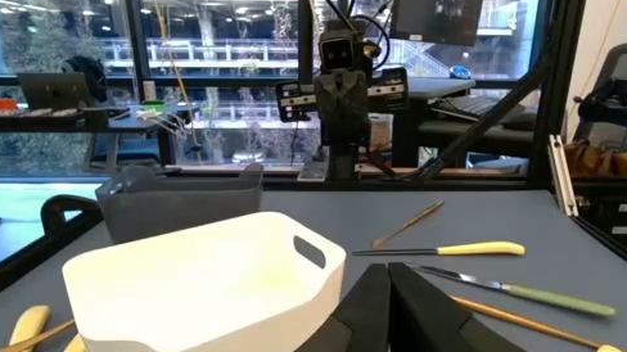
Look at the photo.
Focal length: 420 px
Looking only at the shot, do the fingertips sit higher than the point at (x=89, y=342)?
Yes.
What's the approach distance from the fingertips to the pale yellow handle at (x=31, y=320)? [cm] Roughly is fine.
Still 21 centimetres.
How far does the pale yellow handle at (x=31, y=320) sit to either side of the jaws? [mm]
It's 291 millimetres to the left.
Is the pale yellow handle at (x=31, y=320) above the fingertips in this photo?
No.
